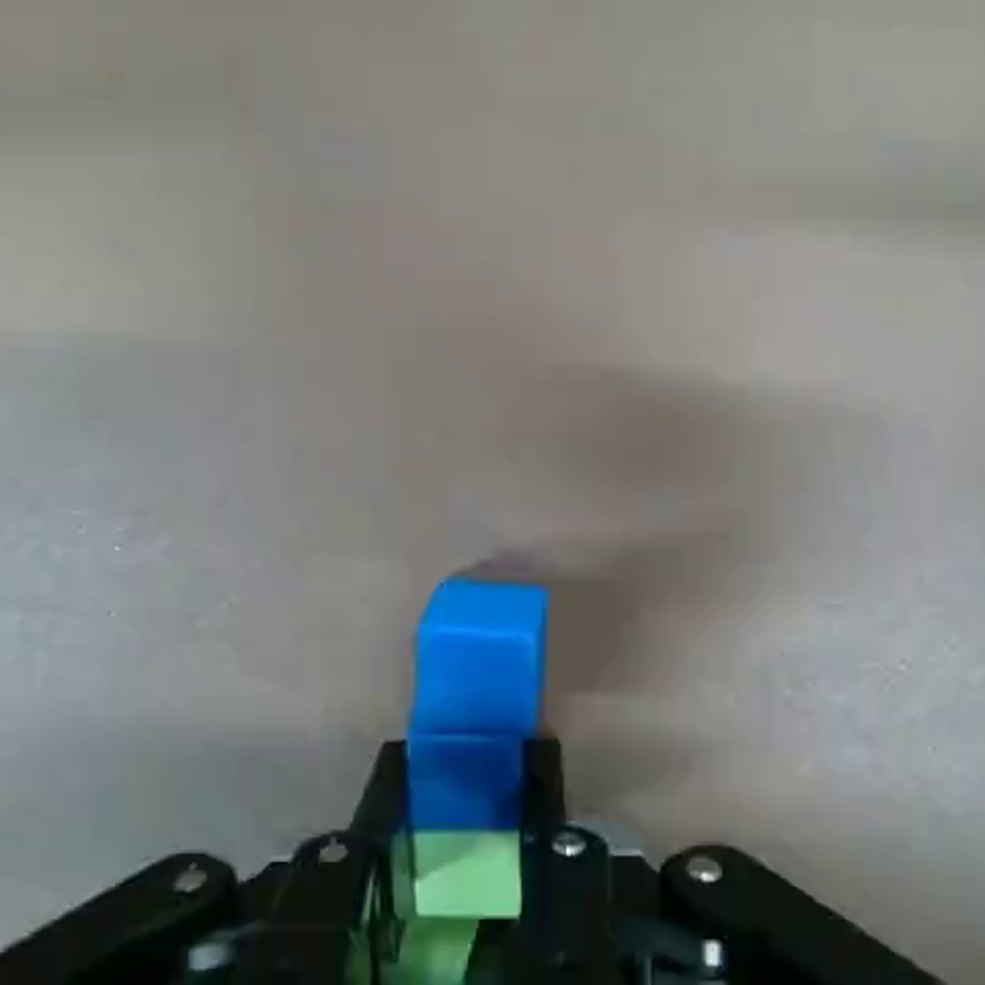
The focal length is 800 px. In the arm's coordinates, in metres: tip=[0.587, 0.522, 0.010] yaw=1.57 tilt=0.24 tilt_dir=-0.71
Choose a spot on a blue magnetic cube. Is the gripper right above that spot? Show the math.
Blue magnetic cube: pixel (481, 639)
Going straight down, the gripper lands at: (476, 774)
Offset right in the image ≈ 0.006 m
Offset up in the image ≈ 0.039 m
Image right, in the arm's axes = (cos(yaw), sin(yaw)) = (cos(1.57), sin(1.57)) = (0.001, 1.000)
Image up, in the arm's axes = (-sin(yaw), cos(yaw)) = (-1.000, 0.001)
Move = offset right × image right + offset up × image up = 0.006 × (0.001, 1.000) + 0.039 × (-1.000, 0.001) = (-0.039, 0.006) m
Goal = tip + move = (0.587, 0.522) + (-0.039, 0.006) = (0.548, 0.528) m
Length of the move = √((-0.039)² + 0.006²) = 0.039 m
Lined up (within 0.02 m)? 0.039 ≥ 0.02, so no
